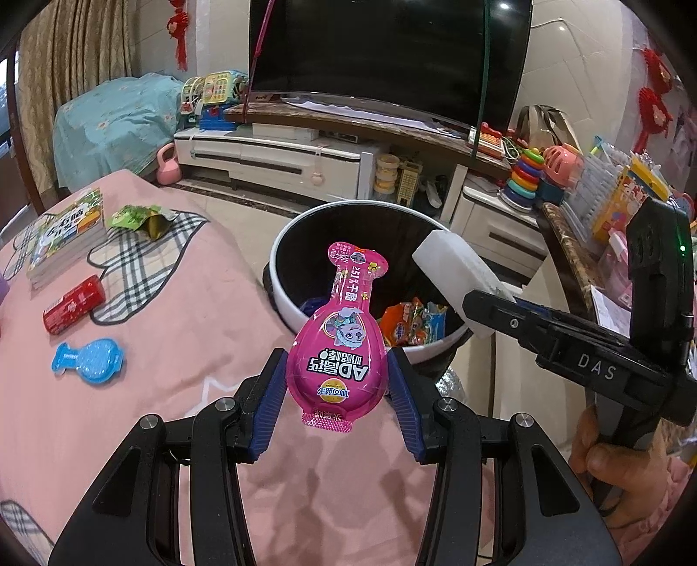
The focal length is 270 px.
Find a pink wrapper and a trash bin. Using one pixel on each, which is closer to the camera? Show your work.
Pink wrapper: pixel (337, 348), depth ~ 11.0 cm
Trash bin: pixel (285, 304), depth ~ 19.8 cm
Comparison: 11.0 < 19.8
Closer to the camera: pink wrapper
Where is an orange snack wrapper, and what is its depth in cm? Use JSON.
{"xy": [408, 323], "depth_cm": 28.4}
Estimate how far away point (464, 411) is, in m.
0.07
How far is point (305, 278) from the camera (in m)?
0.30
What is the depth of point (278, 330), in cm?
20.5
